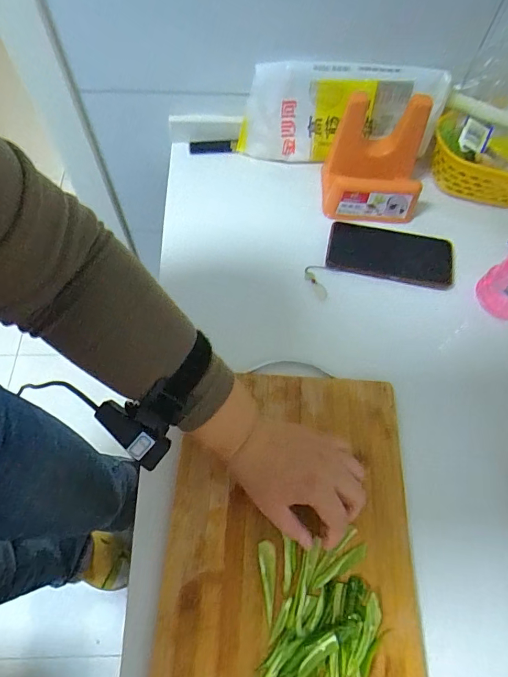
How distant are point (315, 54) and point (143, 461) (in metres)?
0.488

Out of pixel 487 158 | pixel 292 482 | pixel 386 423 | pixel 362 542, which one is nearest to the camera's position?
pixel 292 482

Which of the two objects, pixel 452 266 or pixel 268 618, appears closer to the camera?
pixel 268 618

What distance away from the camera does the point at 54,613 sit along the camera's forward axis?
38.91 inches

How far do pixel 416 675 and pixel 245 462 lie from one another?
22.6 cm

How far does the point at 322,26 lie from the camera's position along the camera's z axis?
41.0cm

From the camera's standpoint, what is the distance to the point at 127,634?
359mm

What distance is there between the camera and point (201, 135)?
584mm

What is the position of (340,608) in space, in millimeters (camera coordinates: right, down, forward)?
(76, 238, 355)

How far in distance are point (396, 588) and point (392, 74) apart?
58.3cm

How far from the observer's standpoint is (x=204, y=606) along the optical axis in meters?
0.359

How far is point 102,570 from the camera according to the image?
100.5 centimetres

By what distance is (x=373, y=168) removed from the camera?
1.815 feet

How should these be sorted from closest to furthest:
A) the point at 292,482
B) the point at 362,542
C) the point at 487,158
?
the point at 292,482
the point at 362,542
the point at 487,158

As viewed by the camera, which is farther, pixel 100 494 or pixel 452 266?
pixel 100 494

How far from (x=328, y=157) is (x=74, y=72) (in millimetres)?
384

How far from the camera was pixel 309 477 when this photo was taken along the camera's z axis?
347 millimetres

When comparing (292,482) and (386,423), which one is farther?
(386,423)

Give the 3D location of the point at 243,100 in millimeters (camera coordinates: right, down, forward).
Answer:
(-15, -337, 566)

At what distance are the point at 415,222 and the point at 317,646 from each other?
502 mm

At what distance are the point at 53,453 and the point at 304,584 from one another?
1.204ft

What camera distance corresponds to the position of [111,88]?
56.9 centimetres

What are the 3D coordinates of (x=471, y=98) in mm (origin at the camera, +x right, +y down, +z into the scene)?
(278, -307, 514)
